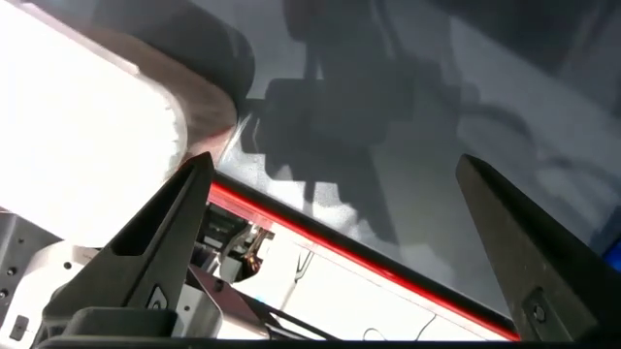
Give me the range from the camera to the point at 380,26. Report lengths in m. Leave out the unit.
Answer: 0.165
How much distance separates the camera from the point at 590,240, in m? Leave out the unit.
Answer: 0.191
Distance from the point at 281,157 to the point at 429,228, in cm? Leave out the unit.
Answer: 10.0
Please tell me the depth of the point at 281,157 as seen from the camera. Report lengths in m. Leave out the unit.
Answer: 0.187
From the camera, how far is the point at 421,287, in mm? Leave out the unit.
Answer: 207
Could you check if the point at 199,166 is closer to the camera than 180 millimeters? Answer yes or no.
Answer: yes
